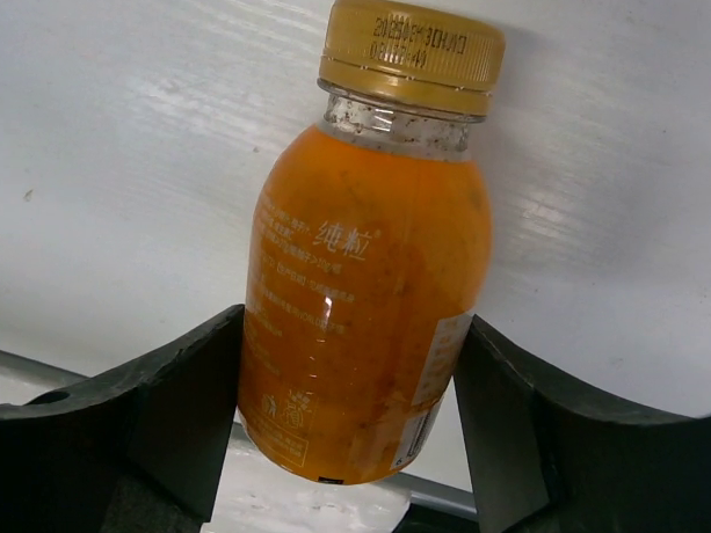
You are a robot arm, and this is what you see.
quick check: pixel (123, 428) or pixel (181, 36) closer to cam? Pixel (123, 428) is nearer the lens.
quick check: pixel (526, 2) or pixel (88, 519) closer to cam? Pixel (88, 519) is nearer the lens.
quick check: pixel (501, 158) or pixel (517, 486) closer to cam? Pixel (517, 486) is nearer the lens.
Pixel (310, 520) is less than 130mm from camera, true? no
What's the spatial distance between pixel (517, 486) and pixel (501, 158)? Close to 93mm.
